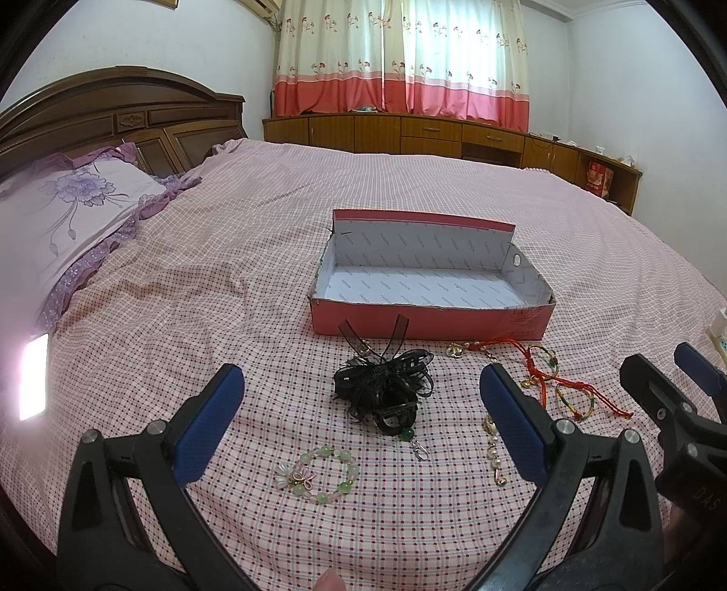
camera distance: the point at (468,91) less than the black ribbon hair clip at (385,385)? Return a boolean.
false
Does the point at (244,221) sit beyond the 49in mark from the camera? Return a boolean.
false
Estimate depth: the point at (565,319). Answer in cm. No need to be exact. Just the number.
28
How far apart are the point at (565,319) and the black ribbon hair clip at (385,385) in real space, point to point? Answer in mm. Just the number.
260
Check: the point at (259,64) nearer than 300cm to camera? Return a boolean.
true
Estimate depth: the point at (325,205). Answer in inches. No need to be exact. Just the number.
23
